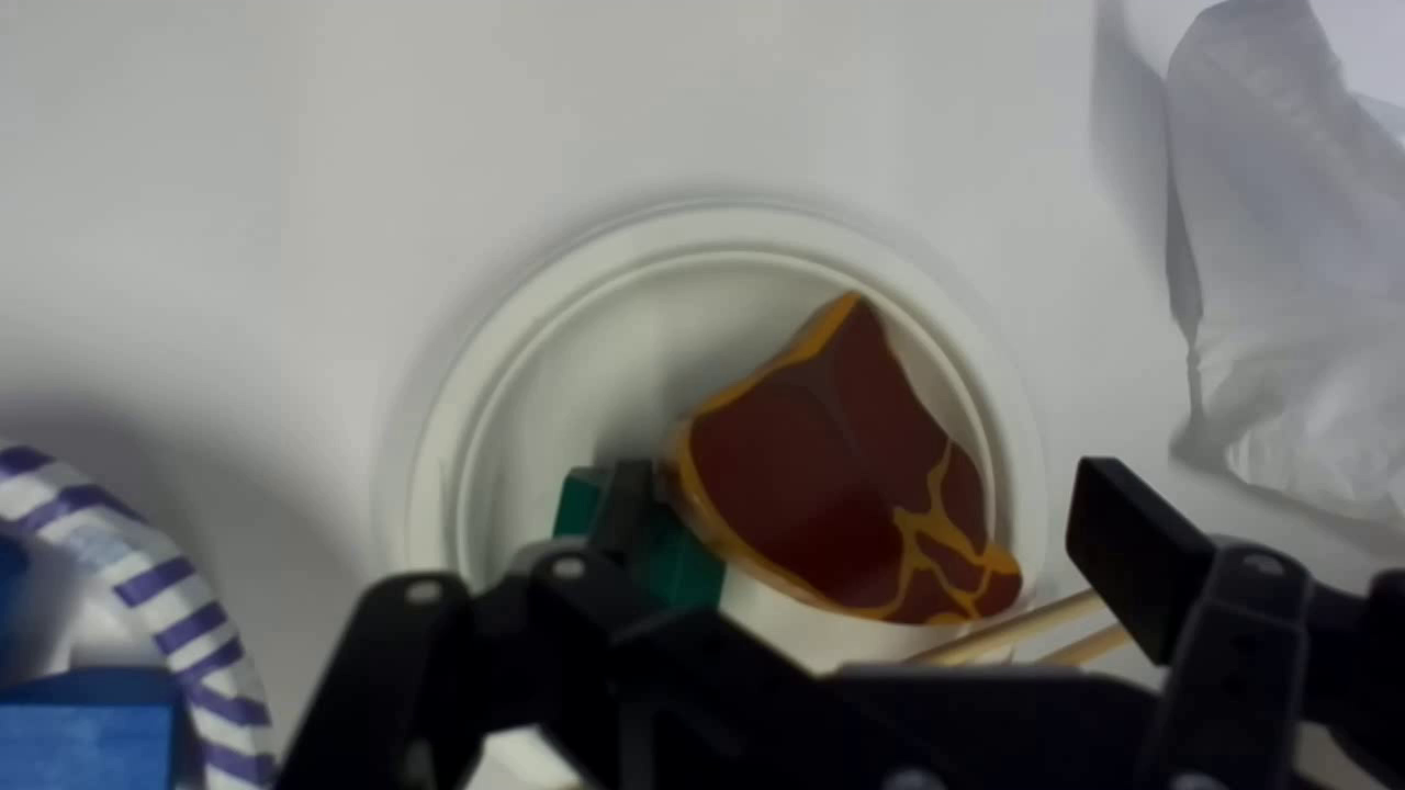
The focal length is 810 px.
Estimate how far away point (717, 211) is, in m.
0.197
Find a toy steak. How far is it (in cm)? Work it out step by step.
Position in the image: (822, 471)
Endpoints: (756, 373), (920, 626)
Apparent span = sqrt((920 - 756)**2 + (626 - 373)**2) = 302 px
Real span ~ 6.9 cm
Distance = focal length * real span / apparent span = 810 * 6.9 / 302 = 18.5 cm
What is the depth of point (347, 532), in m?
0.198
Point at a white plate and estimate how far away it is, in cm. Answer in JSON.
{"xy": [467, 395], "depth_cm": 18.8}
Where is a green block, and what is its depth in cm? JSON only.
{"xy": [687, 566], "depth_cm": 18.3}
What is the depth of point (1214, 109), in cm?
20.1
